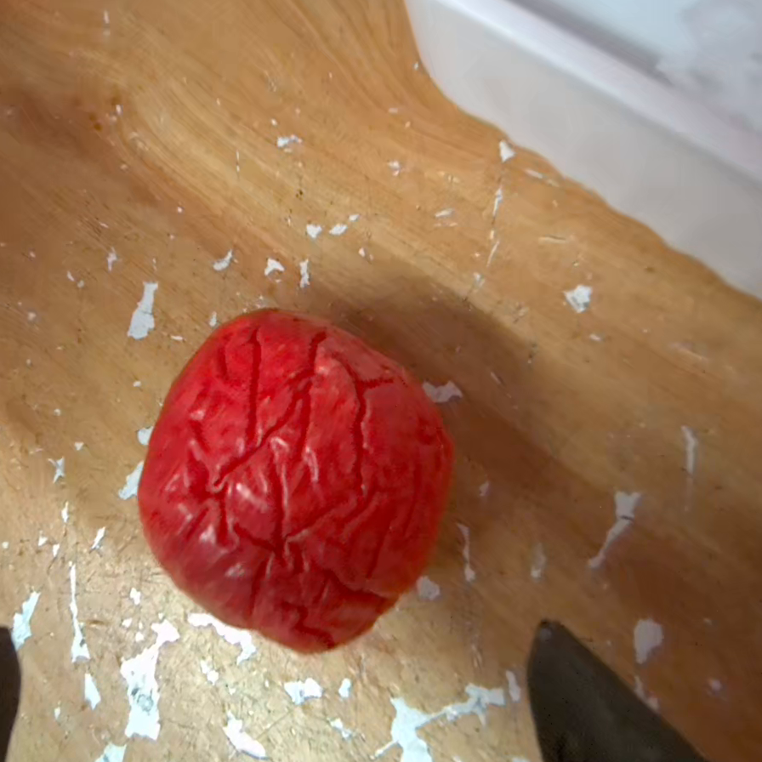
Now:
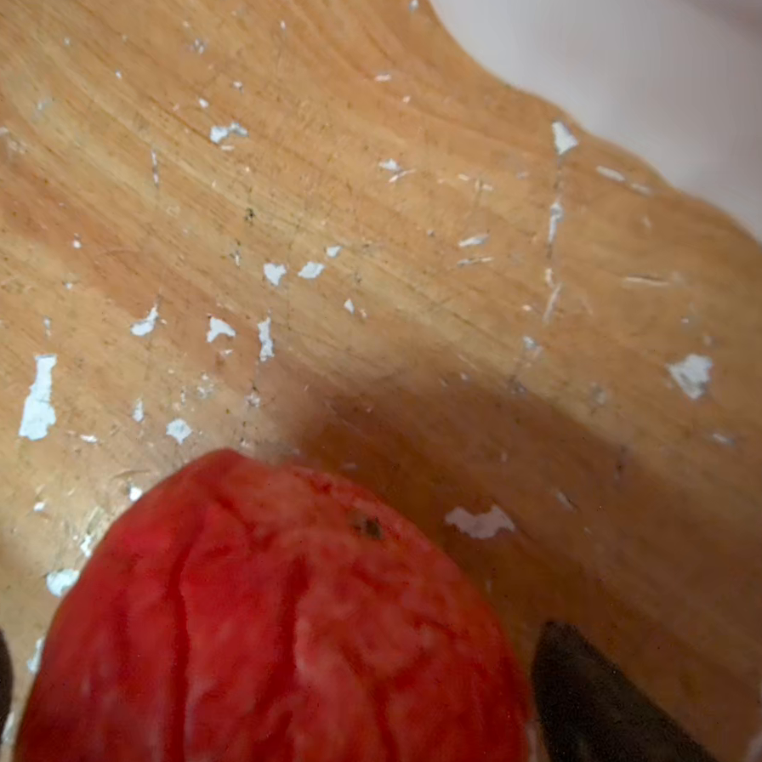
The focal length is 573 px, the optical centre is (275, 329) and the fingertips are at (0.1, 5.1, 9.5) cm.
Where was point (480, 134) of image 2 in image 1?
[453, 147]
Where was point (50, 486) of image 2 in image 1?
[146, 369]
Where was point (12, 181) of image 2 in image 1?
[138, 167]
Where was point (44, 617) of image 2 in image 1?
[133, 460]
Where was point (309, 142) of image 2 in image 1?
[343, 149]
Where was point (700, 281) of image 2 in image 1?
[586, 240]
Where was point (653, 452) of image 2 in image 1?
[553, 346]
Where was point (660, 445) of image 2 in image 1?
[557, 341]
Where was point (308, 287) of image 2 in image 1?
[335, 240]
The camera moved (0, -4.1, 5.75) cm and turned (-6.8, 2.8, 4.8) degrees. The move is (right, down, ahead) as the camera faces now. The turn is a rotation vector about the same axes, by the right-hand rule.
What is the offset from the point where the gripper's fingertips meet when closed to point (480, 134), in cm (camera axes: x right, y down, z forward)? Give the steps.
Match in image 1: (453, 147)
Lens distortion: small, but non-square pixels can throw off triangulation
Estimated depth ≈ 11.5 cm
Right of the camera ≈ 4.1 cm
Down from the camera ≈ -3.7 cm
Offset = (right, down, depth) - fingertips = (4.1, -3.7, 11.5) - (0.1, 5.1, 9.5) = (4.0, -8.8, 2.0) cm
Would closing now pinch that exact spot? no
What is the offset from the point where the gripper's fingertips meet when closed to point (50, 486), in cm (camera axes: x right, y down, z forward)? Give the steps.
Match in image 1: (146, 369)
Lens distortion: small
Without the rotation = (146, 369) rotated by (6.8, -2.8, -4.8) degrees = (118, 313)
Disparity in y = 313 - 486 = -173 px
Pixels from centre = 313 - 329 = -16 px
Depth = (focal length × move down - pixels from centre × move ahead) / disparity = (573 × (-4.1) - (-16) × 5.75) / (-173) = (-2349.3 - (-92)) / (-173) = -2257.3 / (-173) = 13.0 cm
Right of the camera ≈ -5.2 cm
Down from the camera ≈ 3.3 cm
Offset = (right, down, depth) - fingertips = (-5.2, 3.3, 13.0) - (0.1, 5.1, 9.5) = (-5.3, -1.8, 3.5) cm
Would closing now pinch that exact spot? no
